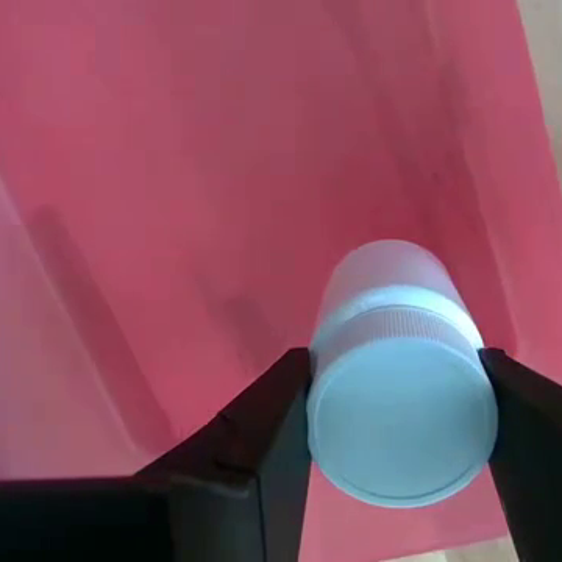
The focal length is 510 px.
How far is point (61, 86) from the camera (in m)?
0.179
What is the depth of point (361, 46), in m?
0.168
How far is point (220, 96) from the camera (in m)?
0.175
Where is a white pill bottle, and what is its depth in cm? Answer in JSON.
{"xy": [392, 336], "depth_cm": 8.6}
